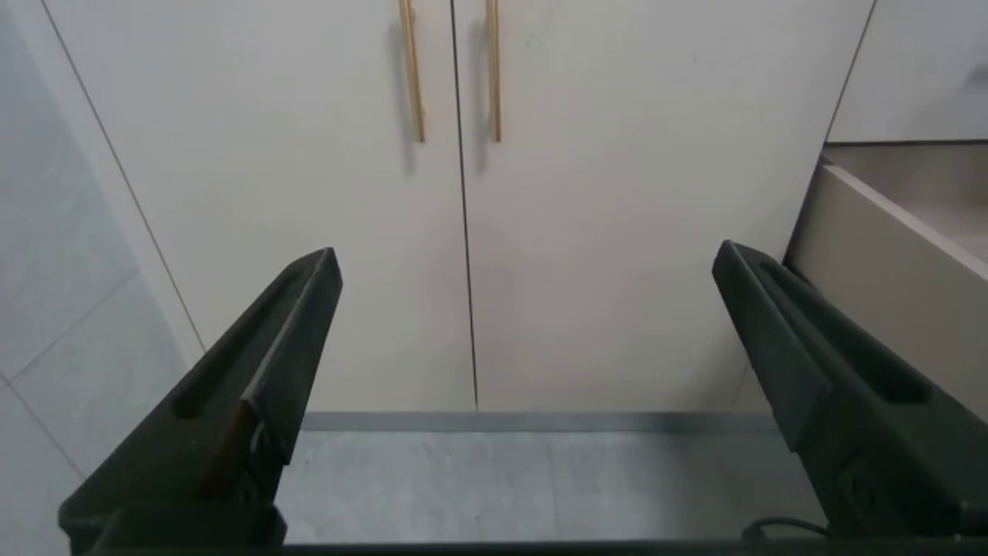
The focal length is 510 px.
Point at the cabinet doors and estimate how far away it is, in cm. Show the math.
Position in the image: (619, 184)
Endpoints: (466, 205), (800, 205)
Span in pixels = 800 - 466 = 334 px
Actual span ≈ 38.9 cm
Depth = focal length · actual span / span in pixels = 510 · 38.9 / 334 = 59.4 cm
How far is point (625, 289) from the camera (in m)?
0.658
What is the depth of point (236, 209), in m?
0.599
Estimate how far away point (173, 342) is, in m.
0.708
